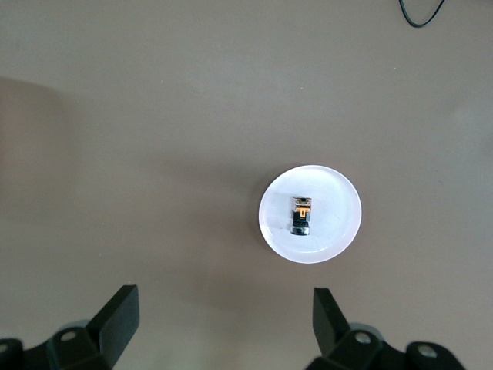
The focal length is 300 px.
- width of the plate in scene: 18.4 cm
